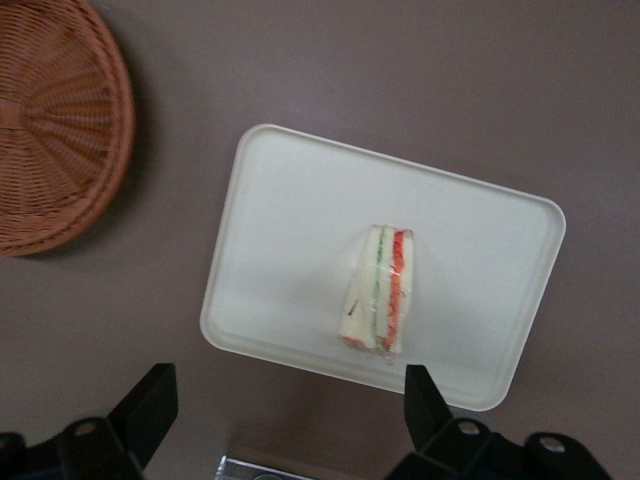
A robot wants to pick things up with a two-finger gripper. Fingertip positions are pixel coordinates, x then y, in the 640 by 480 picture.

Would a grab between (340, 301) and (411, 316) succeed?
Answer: Yes

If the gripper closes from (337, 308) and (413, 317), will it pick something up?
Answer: Yes

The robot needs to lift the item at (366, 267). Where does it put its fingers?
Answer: [[340, 296], [414, 311]]

